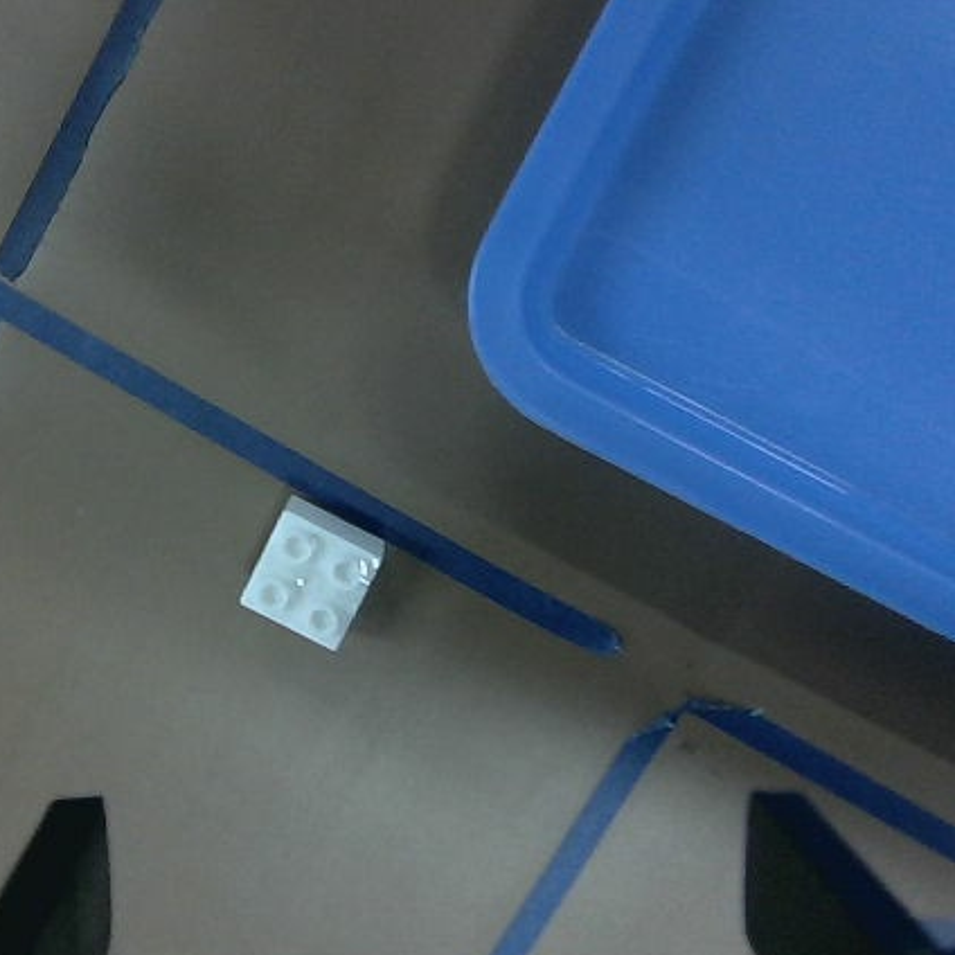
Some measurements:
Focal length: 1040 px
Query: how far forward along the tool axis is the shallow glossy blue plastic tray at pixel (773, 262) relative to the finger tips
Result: 13.0 centimeters
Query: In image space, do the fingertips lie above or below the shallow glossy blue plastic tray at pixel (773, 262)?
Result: below
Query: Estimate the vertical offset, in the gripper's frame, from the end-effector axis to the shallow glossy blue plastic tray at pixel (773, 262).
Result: 9.1 centimeters up
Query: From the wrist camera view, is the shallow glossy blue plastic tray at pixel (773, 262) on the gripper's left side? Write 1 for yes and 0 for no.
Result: 0
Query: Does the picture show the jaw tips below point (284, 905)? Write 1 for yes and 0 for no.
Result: 0
